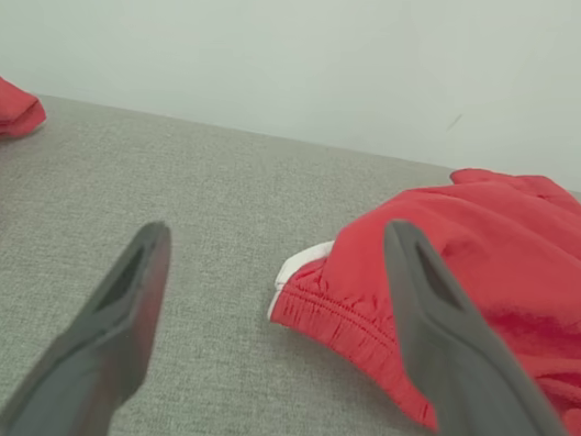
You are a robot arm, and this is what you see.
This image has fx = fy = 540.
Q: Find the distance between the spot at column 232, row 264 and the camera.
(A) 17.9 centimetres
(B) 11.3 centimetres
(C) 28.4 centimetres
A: (C)
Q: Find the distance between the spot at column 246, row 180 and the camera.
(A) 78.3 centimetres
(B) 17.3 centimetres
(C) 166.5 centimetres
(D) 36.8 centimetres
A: (D)
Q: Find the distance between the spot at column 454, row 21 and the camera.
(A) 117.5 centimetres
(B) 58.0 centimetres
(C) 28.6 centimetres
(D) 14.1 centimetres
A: (B)
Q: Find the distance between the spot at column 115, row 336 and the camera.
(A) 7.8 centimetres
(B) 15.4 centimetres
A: (A)
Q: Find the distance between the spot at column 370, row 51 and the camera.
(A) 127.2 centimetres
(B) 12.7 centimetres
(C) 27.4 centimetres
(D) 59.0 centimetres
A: (D)
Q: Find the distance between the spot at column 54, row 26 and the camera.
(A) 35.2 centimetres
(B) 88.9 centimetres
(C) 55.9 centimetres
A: (C)
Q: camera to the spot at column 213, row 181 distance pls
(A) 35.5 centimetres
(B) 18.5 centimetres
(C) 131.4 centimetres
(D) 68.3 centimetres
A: (A)
